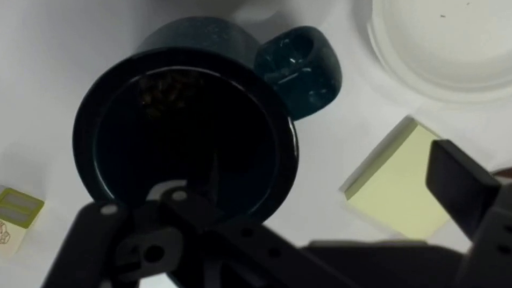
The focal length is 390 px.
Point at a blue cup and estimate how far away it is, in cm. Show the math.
Position in the image: (244, 85)
Opposite edges: (81, 104), (292, 124)
Size in the image = sqrt((292 - 81)^2 + (124 - 104)^2) = 212 px
Physical size: about 8.8 cm
Distance = focal length * physical size / size in the image = 390 * 8.8 / 212 = 16.2 cm
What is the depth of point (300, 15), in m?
0.24
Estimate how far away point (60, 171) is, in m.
0.29
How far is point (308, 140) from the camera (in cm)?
28.1
